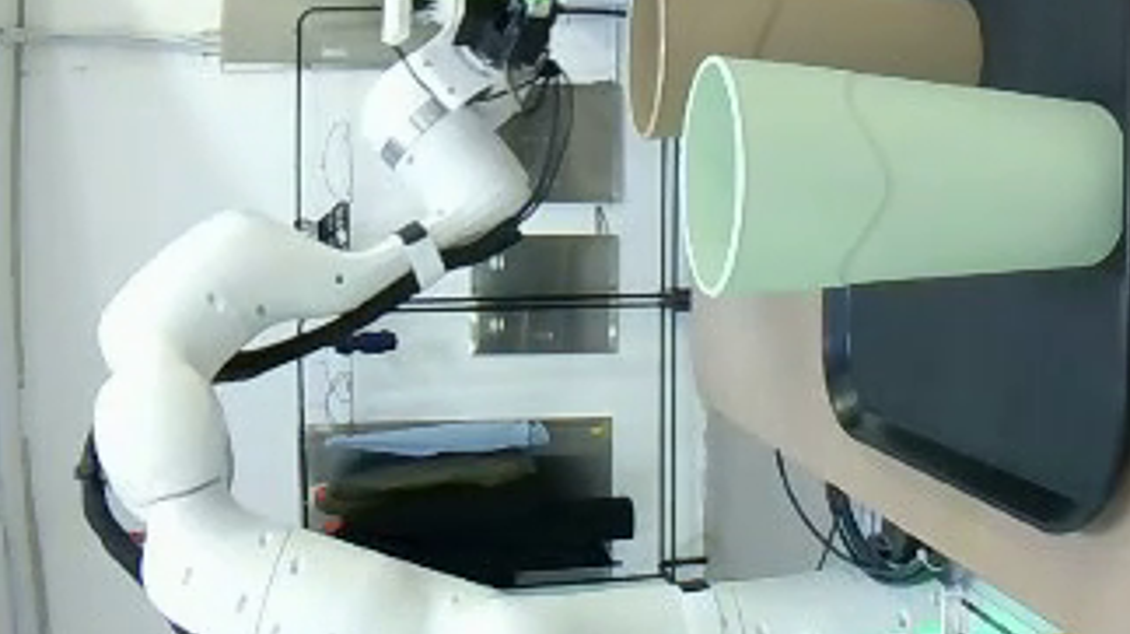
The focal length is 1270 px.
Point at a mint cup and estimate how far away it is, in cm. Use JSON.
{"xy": [830, 176], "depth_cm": 42.3}
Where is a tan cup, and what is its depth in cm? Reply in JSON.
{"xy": [697, 8], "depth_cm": 53.8}
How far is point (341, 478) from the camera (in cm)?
405.8
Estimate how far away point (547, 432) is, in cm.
425.3
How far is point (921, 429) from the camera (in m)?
0.66
